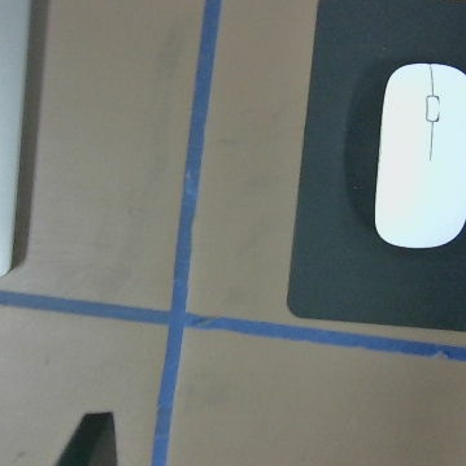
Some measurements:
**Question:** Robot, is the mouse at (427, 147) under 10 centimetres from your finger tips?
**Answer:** no

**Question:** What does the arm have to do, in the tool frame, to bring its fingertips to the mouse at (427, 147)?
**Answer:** right 9.2 centimetres, then up 7.0 centimetres, then forward 20.7 centimetres

